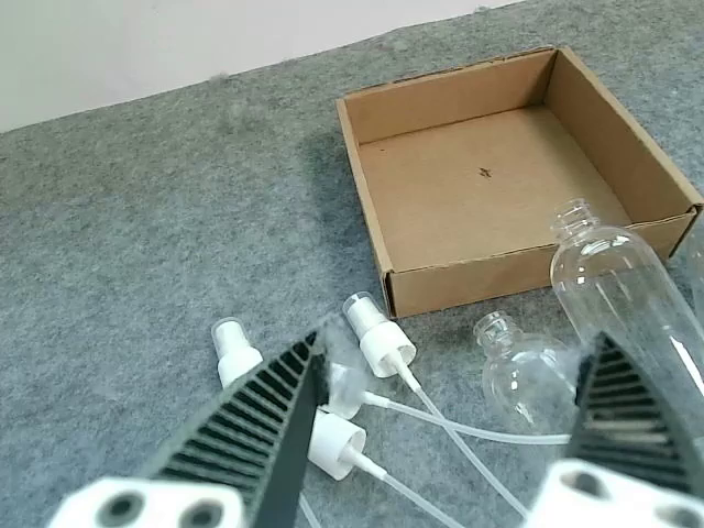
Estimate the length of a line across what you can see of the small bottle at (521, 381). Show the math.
True size ≈ 4.9 cm
Opposite edges: (516, 433), (527, 333)
Size in the image = √((527 - 516)² + (433 - 333)²) = 101 px
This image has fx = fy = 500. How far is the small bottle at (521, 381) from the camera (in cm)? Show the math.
Distance from the camera = focal length · true size / size in the image = 500 · 4.9 / 101 = 24.3 cm
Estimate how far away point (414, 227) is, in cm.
29.3
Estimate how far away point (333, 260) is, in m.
0.289
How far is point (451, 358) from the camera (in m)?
0.241
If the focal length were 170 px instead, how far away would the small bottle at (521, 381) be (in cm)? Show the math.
Distance from the camera = focal length · true size / size in the image = 170 · 4.9 / 101 = 8.2 cm
